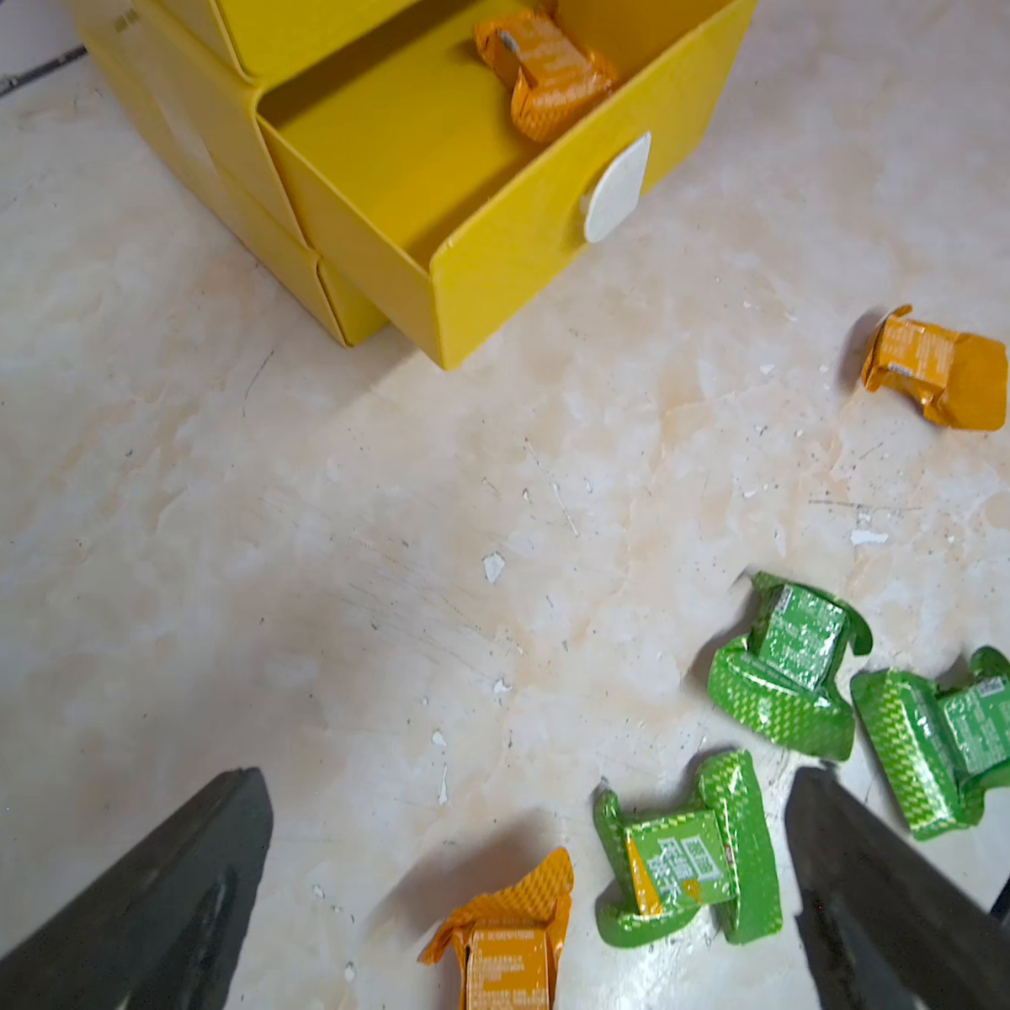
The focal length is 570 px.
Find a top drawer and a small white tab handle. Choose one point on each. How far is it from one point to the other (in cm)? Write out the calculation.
Top drawer: at (432, 201), depth ≈ 25.7 cm
Small white tab handle: at (611, 201), depth ≈ 22.9 cm
Difference in the image plane ≈ 7.8 cm
Depth difference = 25.7 - 22.9 = 2.8 cm
Straight-line distance = √(difference in the image plane² + depth difference²) = √(7.8² + 2.8²) = 8.3 cm
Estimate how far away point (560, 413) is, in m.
0.322
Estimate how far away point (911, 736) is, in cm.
26.6
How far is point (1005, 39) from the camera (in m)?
0.458
